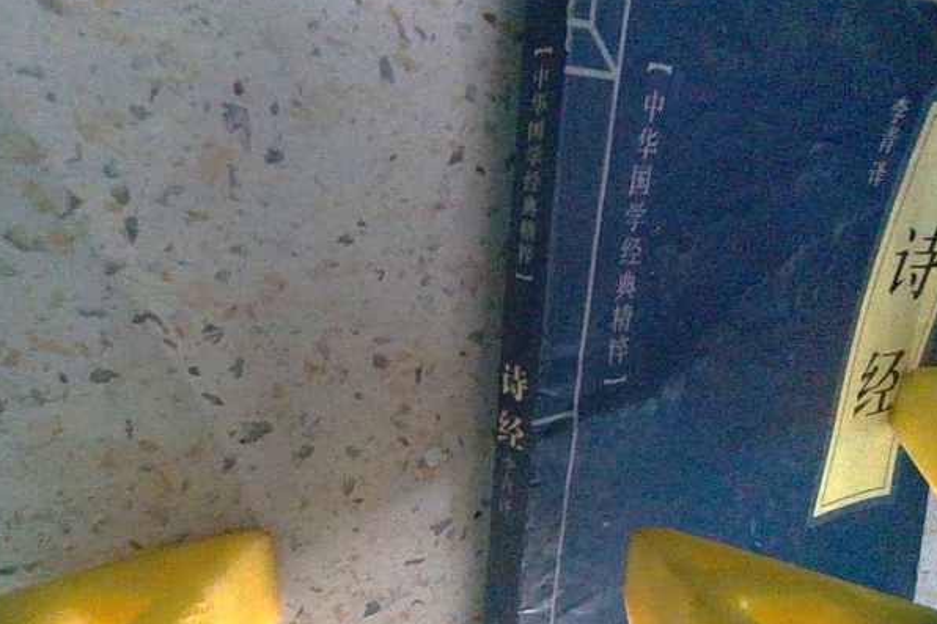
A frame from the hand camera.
Measuring how far the yellow label at pixel (903, 294) is from the book at pixel (725, 278), with the tape's end hooked on the yellow label at pixel (903, 294), which way does the tape run across the photo: right or left?
=> Left.
Sliding the book at pixel (725, 278) straight sideways in the image until it meets the yellow label at pixel (903, 294), which direction would it travel: right or left?
=> Right.
